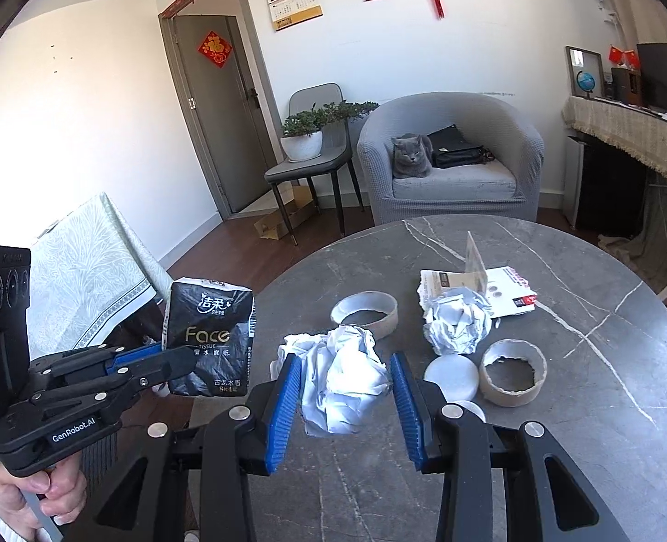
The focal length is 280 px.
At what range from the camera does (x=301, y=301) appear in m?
0.295

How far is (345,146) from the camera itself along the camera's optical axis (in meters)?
1.398

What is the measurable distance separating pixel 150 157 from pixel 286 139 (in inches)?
46.01

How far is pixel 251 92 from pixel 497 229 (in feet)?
9.360

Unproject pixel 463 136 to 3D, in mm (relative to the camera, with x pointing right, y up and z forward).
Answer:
(622, 664, 1161)

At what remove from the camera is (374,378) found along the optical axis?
0.350 feet

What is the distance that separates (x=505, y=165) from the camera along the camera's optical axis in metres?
0.926

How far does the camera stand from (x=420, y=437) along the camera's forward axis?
0.222ft

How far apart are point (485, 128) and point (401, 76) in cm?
55.4

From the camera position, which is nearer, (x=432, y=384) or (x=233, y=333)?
(x=432, y=384)

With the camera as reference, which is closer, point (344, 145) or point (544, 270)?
point (544, 270)

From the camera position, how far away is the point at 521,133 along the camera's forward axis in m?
0.747

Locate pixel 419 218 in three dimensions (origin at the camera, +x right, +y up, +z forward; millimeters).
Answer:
(120, 74, 383)

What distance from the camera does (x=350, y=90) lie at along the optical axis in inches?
54.10

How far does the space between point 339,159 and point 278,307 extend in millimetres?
1149

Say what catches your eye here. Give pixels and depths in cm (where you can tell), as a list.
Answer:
- tabletop (599, 435)
- paper wad (344, 384): 10.4 cm
- tissue pack (210, 338): 15.5 cm

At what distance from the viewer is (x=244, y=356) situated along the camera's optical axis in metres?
0.158

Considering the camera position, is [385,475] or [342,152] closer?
[385,475]
